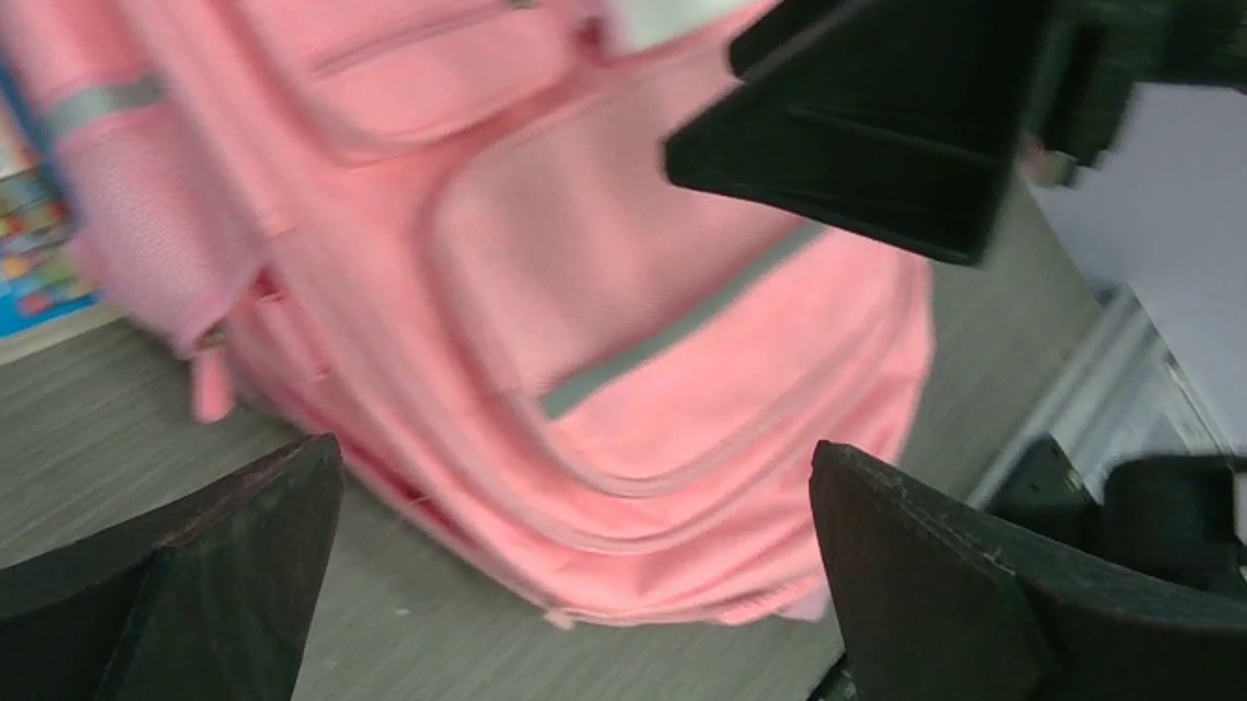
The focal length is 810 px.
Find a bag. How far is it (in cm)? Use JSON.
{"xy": [543, 278], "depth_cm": 29.5}
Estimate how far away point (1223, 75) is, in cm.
18.0
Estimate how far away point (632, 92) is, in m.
0.33
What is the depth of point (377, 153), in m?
0.27
